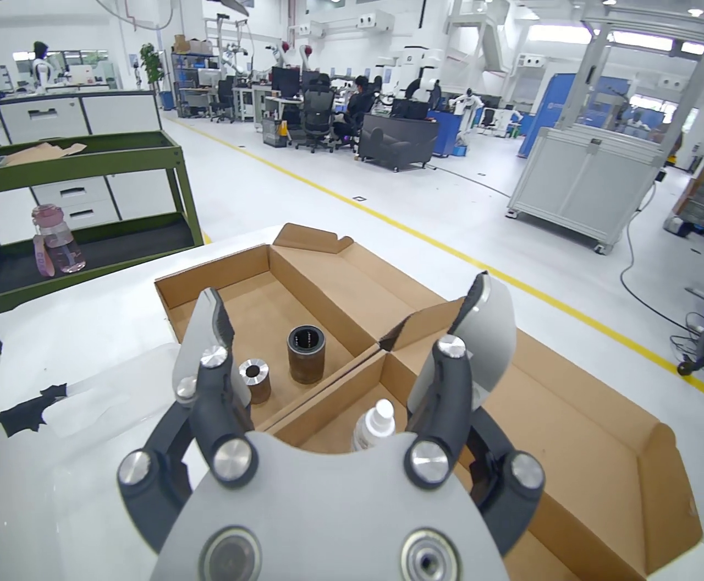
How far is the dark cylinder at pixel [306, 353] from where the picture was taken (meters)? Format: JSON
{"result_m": 0.34}
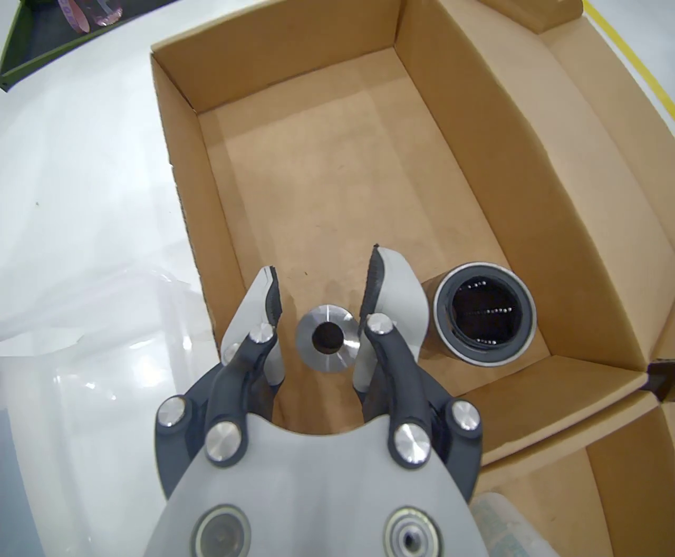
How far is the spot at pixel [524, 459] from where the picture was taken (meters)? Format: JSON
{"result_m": 0.11}
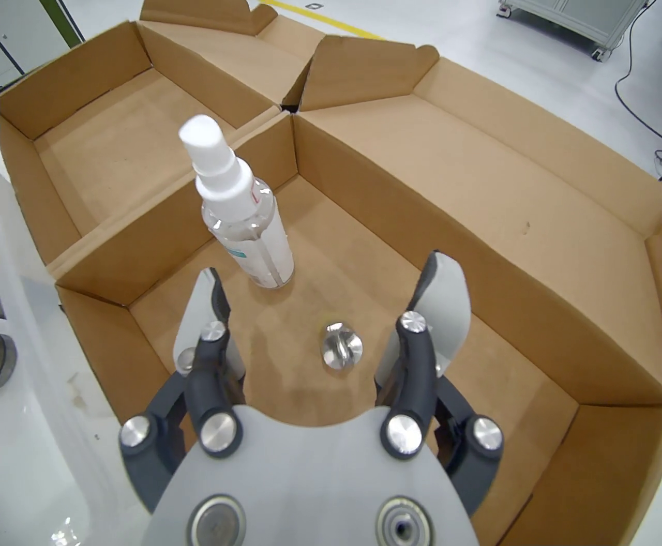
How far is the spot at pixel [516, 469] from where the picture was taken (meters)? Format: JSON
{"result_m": 0.15}
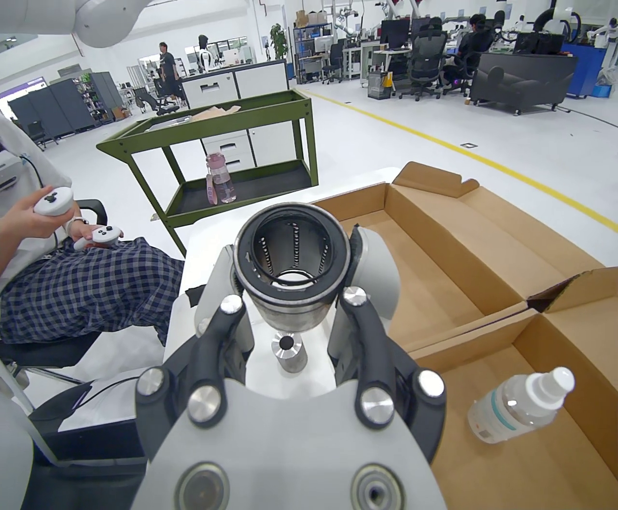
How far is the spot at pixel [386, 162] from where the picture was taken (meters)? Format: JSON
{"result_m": 2.00}
